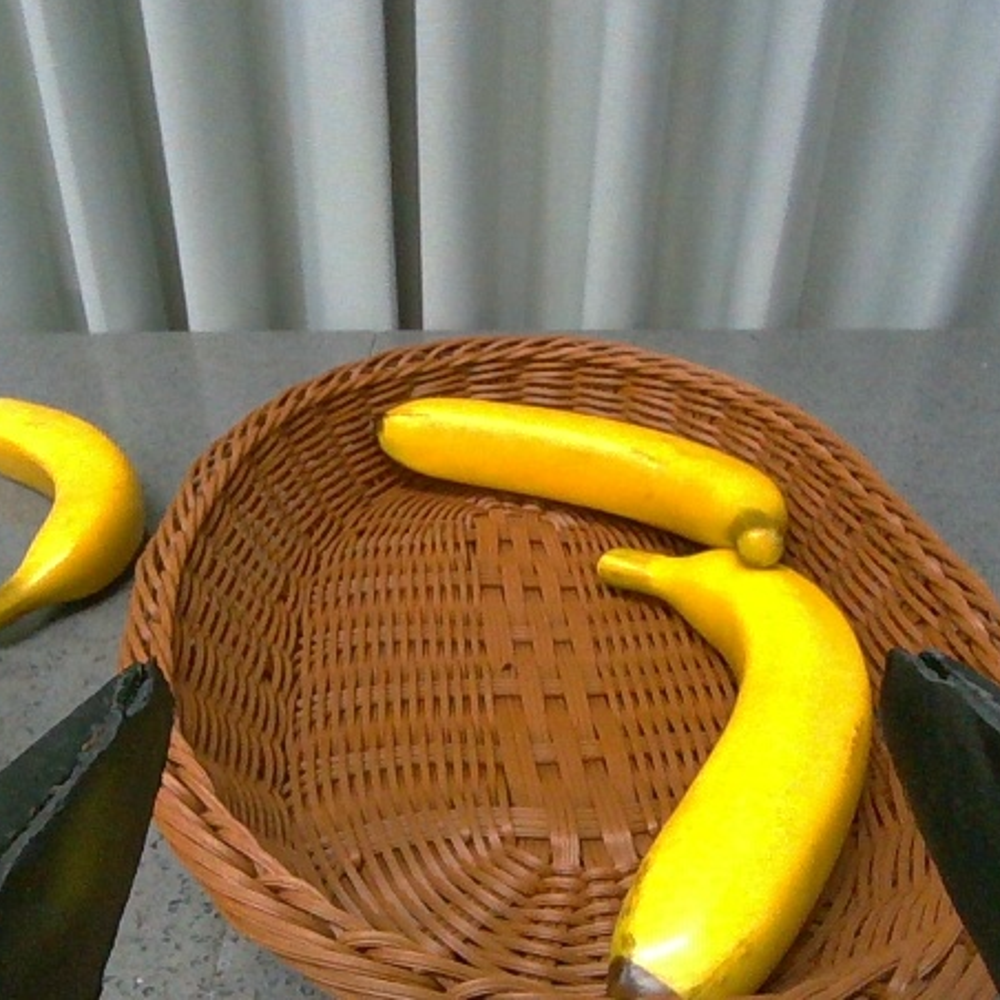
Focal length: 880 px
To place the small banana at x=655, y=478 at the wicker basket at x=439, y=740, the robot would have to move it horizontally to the left in the image.
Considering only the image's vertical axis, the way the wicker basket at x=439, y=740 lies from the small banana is down.
